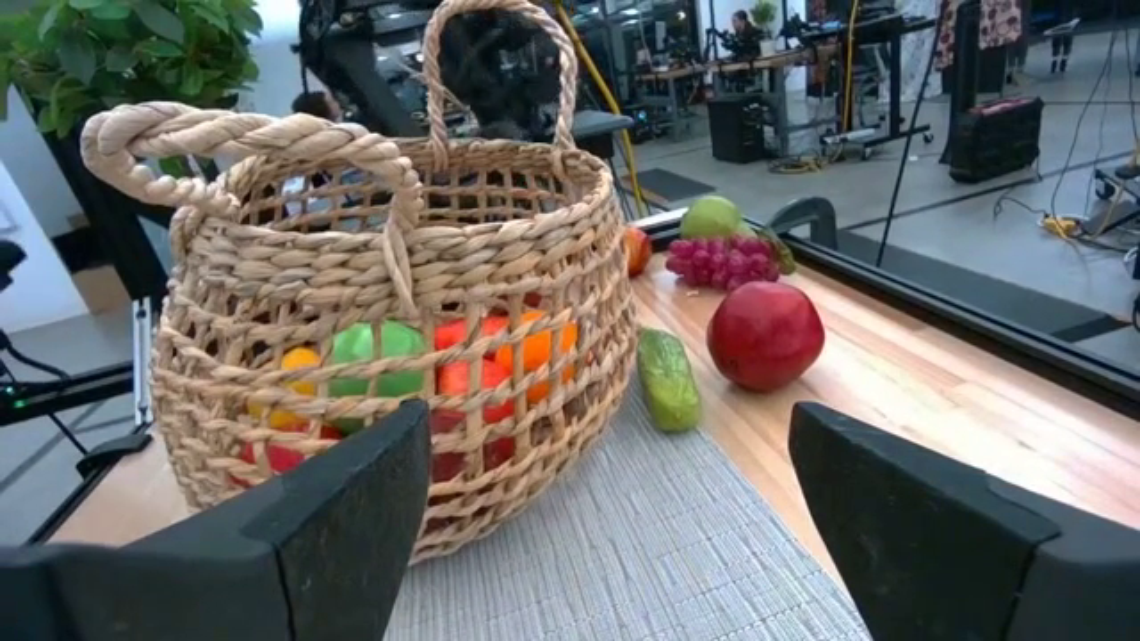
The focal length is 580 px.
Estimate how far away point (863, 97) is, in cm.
457.1
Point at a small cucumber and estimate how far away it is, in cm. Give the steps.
Position in the image: (663, 362)
Opposite edges: (644, 384), (692, 372)
Size in the image = √((692 − 644)² + (384 − 372)²) = 49 px
True size ≈ 3.6 cm
Distance from the camera = focal length × true size ÷ size in the image = 580 × 3.6 ÷ 49 = 42.6 cm
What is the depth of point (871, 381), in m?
0.41
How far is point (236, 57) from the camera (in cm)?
52.4
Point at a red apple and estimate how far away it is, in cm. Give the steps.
Position in the image: (766, 328)
Opposite edges: (713, 360), (815, 309)
Size in the image = √((815 − 713)² + (360 − 309)²) = 114 px
True size ≈ 8.0 cm
Distance from the camera = focal length × true size ÷ size in the image = 580 × 8.0 ÷ 114 = 40.7 cm
